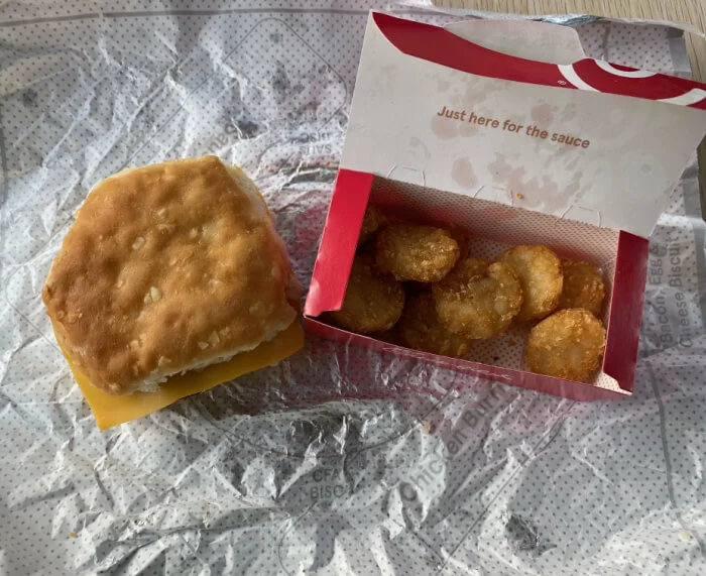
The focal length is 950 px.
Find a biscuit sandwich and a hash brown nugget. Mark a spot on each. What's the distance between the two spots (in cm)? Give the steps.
Biscuit sandwich: pixel (167, 275), depth ≈ 31.4 cm
Hash brown nugget: pixel (478, 298), depth ≈ 32.7 cm
Offset across the image ≈ 10.5 cm
Depth offset = 32.7 - 31.4 = 1.3 cm
Straight-line distance = sqrt(offset across the image^2 + depth offset^2) = sqrt(10.5^2 + 1.3^2) = 10.6 cm
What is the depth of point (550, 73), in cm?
29.1
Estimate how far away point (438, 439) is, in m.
0.337
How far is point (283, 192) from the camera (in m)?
0.368
